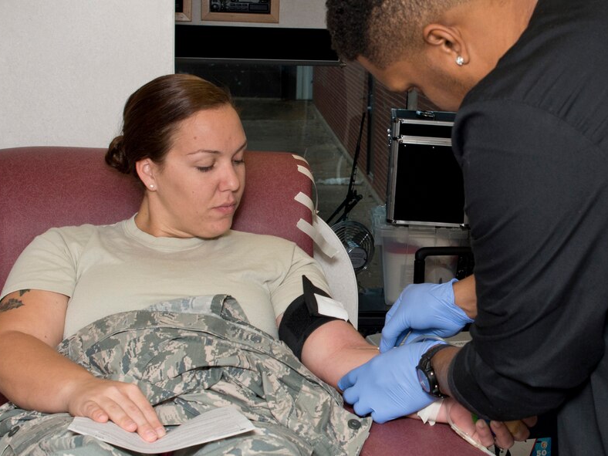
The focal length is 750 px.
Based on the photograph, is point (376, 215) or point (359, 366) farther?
point (376, 215)

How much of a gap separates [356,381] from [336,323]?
0.16 meters

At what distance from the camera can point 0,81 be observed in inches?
85.1

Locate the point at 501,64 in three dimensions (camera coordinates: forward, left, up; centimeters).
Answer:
(96, -25, 21)

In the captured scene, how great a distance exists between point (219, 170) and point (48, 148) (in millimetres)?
557

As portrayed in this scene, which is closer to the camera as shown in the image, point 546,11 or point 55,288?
point 546,11

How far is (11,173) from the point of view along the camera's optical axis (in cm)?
194

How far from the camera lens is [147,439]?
4.18 ft

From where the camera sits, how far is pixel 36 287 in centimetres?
166

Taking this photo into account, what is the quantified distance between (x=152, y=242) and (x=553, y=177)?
118 cm

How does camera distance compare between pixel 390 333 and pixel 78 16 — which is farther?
pixel 78 16

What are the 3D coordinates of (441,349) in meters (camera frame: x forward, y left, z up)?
(1.37, -0.25, -0.22)

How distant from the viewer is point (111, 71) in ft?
7.18

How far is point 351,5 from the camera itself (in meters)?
1.07

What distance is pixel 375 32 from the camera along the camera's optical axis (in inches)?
42.4

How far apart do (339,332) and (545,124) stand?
90 cm

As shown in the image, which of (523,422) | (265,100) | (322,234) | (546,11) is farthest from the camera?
(265,100)

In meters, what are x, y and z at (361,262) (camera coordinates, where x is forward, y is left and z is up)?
(3.09, -0.24, -0.14)

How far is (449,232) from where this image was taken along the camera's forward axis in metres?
2.94

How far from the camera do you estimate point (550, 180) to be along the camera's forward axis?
0.89 metres

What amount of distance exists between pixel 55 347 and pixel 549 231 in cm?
113

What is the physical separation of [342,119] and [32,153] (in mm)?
2645

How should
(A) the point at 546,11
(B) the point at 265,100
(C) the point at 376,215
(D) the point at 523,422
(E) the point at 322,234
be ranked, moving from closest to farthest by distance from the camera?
(A) the point at 546,11
(D) the point at 523,422
(E) the point at 322,234
(C) the point at 376,215
(B) the point at 265,100
